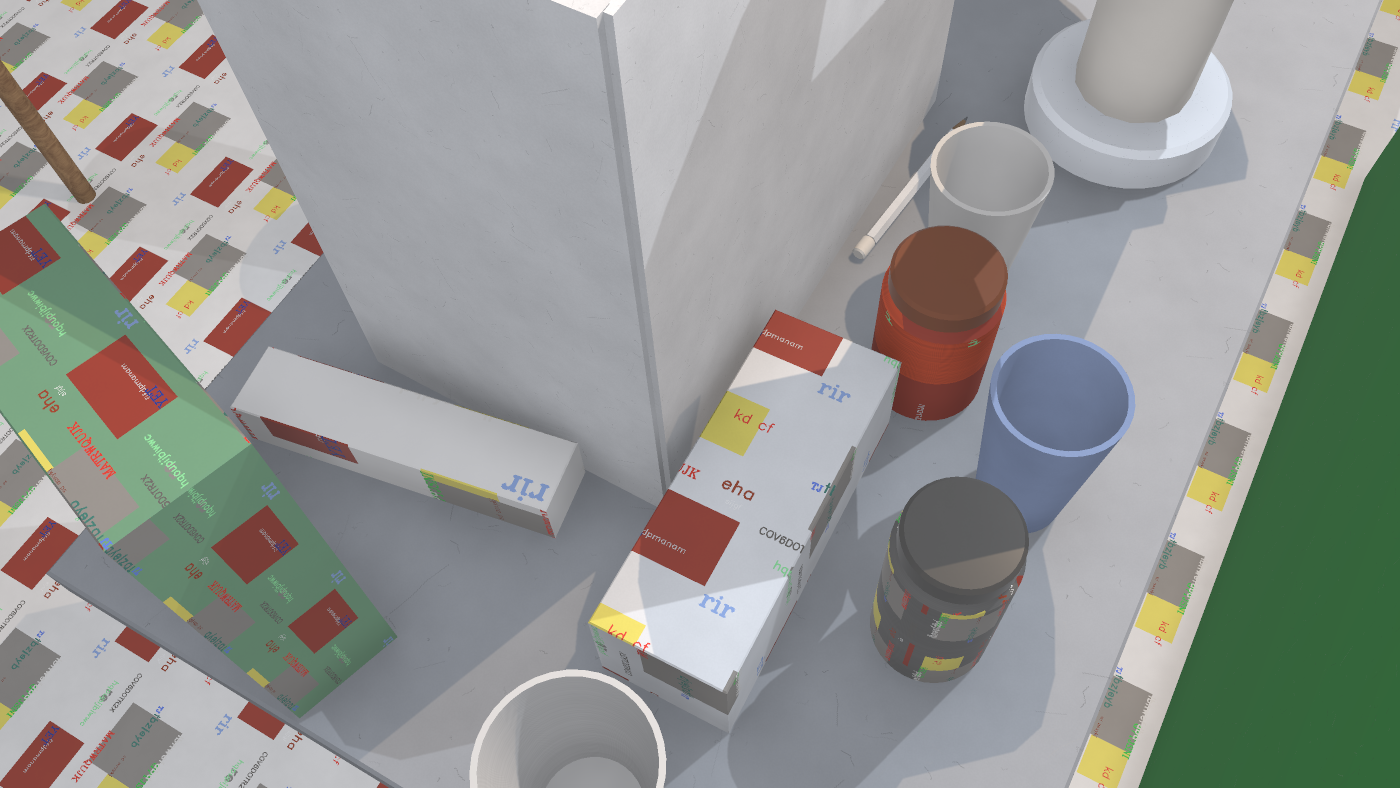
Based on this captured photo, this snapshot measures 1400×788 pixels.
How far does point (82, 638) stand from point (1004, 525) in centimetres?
124.9

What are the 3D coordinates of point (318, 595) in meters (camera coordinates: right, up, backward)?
(-0.173, -0.091, -0.552)

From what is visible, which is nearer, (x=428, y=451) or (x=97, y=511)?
(x=97, y=511)

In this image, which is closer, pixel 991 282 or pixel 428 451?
pixel 991 282

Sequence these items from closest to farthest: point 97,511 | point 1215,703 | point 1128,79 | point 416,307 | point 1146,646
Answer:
point 97,511 < point 416,307 < point 1128,79 < point 1215,703 < point 1146,646

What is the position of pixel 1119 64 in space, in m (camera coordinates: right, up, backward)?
(0.248, 0.195, -0.719)

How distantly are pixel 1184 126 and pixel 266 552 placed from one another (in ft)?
1.912

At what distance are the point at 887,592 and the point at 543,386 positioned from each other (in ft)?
0.653

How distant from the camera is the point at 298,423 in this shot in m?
0.661

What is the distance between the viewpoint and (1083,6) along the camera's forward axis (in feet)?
2.790

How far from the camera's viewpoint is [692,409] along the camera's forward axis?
2.026 ft

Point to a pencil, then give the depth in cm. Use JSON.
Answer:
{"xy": [896, 205], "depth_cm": 75.7}

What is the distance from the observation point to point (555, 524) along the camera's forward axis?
65.4 centimetres

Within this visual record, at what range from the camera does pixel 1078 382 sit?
60.5 cm

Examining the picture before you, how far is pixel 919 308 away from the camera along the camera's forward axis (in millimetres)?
603

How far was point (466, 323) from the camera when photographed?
604 mm

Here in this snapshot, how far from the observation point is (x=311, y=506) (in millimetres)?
676

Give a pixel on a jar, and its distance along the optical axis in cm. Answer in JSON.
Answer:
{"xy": [947, 578], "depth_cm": 51.2}

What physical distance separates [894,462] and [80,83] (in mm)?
1665
